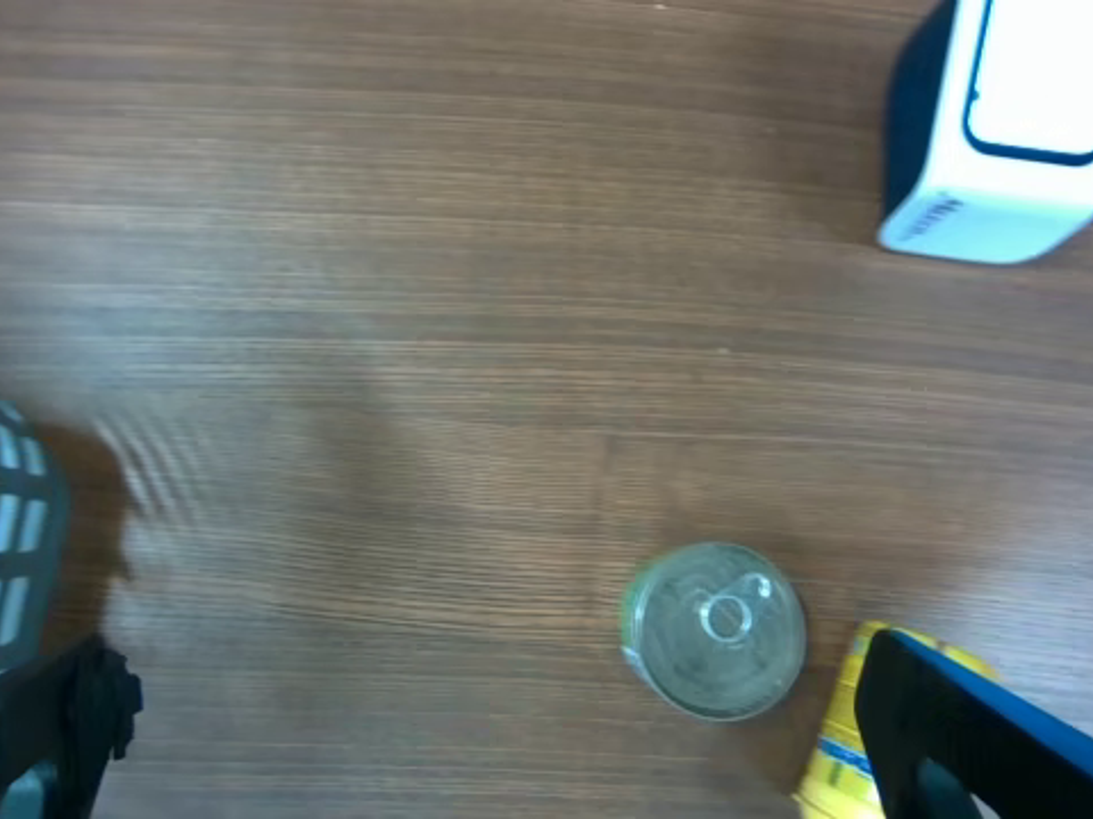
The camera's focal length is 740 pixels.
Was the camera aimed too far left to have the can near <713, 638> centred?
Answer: yes
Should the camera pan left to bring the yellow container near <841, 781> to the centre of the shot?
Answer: no
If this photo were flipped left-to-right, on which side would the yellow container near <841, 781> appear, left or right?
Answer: left
